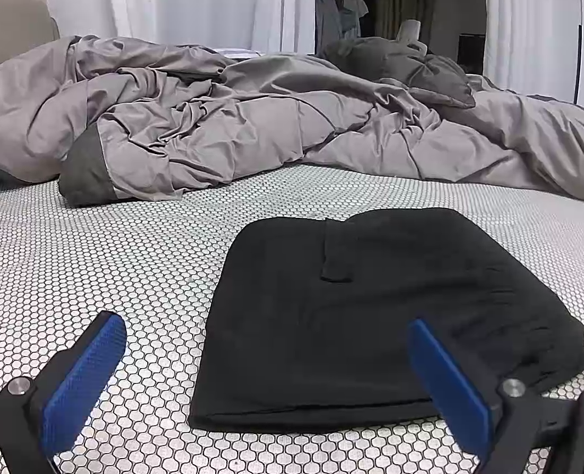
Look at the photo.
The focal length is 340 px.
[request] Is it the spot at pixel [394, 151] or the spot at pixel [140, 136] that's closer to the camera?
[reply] The spot at pixel [140, 136]
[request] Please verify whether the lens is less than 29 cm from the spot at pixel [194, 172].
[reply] Nope
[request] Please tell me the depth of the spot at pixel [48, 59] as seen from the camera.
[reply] Approximately 60.8 cm
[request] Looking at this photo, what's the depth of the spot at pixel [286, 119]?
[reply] Approximately 72.3 cm
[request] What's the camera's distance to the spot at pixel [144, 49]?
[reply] Approximately 75.4 cm
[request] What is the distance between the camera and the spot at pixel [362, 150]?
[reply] Approximately 74.7 cm
